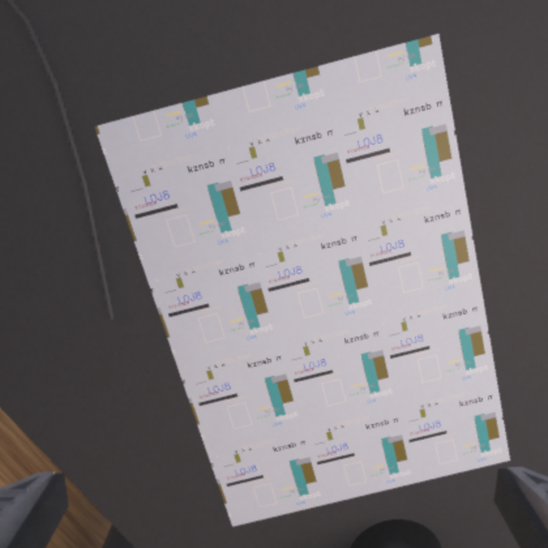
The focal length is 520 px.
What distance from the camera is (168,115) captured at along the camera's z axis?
311mm

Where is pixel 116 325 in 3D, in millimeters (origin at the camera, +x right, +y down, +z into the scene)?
(-104, 34, 348)

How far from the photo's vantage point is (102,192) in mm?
324

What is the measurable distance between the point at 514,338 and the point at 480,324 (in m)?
0.03

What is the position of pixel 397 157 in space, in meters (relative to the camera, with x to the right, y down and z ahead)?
(0.076, -0.072, 0.317)

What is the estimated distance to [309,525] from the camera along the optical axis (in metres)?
0.39

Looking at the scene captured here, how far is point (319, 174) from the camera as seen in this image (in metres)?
0.32

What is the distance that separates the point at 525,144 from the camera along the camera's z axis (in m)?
0.32

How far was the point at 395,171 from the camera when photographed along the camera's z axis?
31.9 centimetres

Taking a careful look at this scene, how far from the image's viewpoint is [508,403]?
0.36m

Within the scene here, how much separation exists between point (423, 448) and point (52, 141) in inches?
12.65

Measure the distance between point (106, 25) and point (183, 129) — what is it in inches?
2.78

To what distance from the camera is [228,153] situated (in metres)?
0.32

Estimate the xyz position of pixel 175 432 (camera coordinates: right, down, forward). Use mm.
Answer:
(-69, 111, 370)

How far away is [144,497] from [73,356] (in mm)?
119

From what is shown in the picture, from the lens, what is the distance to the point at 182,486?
0.38 metres

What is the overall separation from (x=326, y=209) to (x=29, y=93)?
189 millimetres

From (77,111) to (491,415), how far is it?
339 mm
